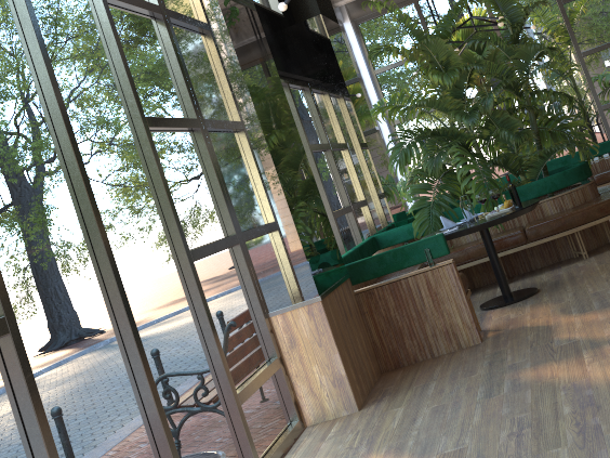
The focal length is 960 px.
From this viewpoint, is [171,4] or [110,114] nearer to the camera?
[110,114]

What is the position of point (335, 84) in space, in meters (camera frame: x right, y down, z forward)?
(0.33, -1.55, 10.25)

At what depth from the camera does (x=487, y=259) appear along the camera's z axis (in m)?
9.49

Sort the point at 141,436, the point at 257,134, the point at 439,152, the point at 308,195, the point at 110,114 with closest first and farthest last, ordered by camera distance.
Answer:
the point at 141,436 → the point at 110,114 → the point at 257,134 → the point at 308,195 → the point at 439,152

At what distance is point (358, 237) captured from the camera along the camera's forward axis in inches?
405

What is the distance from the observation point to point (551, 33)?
13.8 m

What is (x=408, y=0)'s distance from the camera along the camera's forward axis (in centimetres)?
1411

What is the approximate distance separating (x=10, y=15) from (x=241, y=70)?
214 cm

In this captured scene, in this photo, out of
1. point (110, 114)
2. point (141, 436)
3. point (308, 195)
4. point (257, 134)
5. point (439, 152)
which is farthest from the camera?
point (439, 152)

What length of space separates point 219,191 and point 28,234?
2.46 metres

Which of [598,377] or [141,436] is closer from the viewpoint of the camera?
[141,436]

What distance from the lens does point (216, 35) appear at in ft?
20.9

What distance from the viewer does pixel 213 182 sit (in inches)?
252

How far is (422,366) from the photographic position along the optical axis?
7.10m

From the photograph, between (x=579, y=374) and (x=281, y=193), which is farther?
(x=281, y=193)

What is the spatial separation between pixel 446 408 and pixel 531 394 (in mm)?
555

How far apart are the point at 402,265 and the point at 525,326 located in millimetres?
994

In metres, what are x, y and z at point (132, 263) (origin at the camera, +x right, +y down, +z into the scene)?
(-0.87, 0.17, 4.90)

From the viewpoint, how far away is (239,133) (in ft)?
21.0

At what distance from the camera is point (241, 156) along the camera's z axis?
641 cm

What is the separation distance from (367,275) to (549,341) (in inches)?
59.3

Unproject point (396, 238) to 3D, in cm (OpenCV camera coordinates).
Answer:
(96, 9, 1015)

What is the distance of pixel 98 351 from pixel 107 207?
2.71 feet
